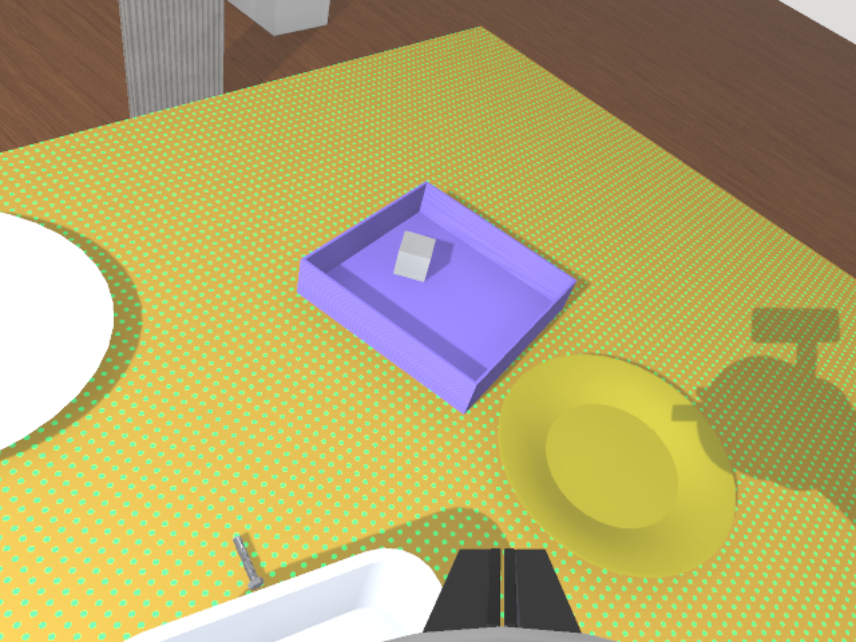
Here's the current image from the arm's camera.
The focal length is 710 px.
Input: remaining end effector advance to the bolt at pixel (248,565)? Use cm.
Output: 25.5 centimetres
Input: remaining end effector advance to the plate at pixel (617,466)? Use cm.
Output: 38.5 centimetres
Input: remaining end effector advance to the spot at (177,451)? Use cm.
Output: 30.1 centimetres
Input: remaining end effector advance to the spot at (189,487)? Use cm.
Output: 28.6 centimetres
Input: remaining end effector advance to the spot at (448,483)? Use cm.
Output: 33.8 centimetres
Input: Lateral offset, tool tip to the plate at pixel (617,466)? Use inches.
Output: 3.4 inches right
